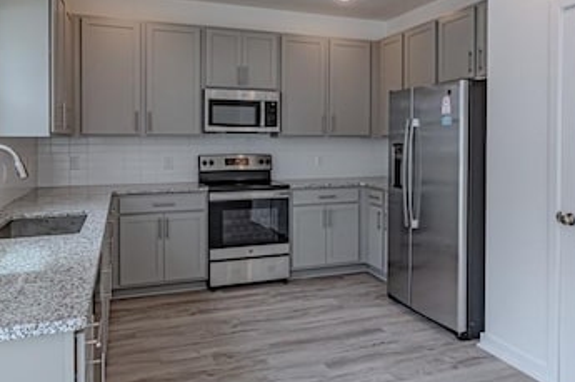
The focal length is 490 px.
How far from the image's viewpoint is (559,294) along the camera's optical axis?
8.28ft

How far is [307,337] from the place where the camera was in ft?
10.9

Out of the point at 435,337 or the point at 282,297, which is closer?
the point at 435,337

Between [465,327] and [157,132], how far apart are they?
2851 millimetres

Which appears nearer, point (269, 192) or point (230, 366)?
point (230, 366)

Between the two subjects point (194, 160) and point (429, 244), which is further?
point (194, 160)

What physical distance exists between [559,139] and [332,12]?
3057 millimetres

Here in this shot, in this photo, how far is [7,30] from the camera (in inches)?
104

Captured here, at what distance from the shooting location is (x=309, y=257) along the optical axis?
4.54 meters

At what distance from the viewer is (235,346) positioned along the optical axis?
319 cm

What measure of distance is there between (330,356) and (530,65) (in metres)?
2.02

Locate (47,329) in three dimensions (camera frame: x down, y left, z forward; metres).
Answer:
(0.32, 0.57, 1.24)

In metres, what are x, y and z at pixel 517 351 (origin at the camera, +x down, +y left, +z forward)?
(0.89, -1.30, 2.83)

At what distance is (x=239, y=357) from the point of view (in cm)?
303

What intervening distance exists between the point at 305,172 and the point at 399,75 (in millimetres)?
1362

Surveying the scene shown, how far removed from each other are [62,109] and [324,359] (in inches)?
90.4

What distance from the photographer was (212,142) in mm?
4708

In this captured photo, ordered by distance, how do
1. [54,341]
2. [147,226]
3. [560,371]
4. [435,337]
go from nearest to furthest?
[54,341] → [560,371] → [435,337] → [147,226]

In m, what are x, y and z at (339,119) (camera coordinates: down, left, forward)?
(-0.72, -0.52, 4.82)

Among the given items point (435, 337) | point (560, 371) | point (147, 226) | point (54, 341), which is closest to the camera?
point (54, 341)

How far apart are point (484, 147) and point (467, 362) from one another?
1.29m

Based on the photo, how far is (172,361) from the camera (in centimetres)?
300

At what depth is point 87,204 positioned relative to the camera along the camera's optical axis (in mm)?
3195
